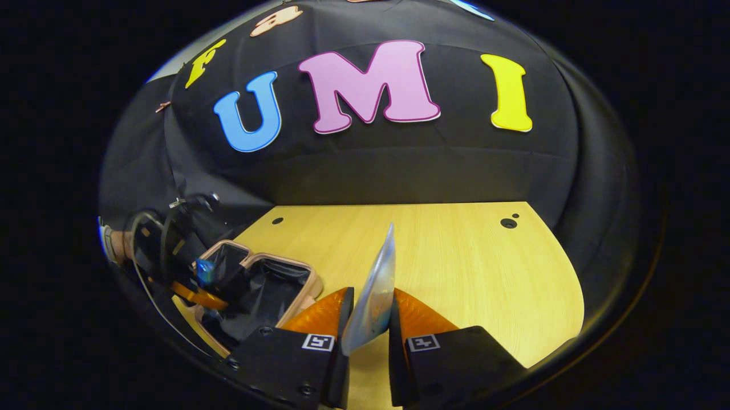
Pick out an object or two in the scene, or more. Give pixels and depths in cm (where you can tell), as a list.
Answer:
- blue bottle (204,271)
- wooden table (467,267): 33.9 cm
- thin flat sachet (376,285)

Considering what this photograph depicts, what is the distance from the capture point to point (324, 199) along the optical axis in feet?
2.167

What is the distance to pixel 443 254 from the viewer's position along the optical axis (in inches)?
15.46

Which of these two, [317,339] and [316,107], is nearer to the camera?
[317,339]

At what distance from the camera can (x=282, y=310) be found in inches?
12.64

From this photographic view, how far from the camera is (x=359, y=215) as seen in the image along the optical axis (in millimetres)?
606

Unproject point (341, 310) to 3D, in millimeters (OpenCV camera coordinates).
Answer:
(-16, 73, 101)

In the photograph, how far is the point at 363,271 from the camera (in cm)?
40.0

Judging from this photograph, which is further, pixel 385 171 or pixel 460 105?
pixel 385 171

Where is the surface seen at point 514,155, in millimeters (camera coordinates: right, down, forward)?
(443, -187, 389)

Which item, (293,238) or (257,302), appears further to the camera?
(293,238)

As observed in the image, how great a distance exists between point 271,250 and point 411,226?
457 millimetres

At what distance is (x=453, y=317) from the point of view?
249mm

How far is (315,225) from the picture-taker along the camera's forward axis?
604mm

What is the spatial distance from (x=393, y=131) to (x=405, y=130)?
34 millimetres

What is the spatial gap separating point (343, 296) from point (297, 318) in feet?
0.138

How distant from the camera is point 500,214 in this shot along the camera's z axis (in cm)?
46.2

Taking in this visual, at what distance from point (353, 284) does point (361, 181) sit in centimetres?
35.5
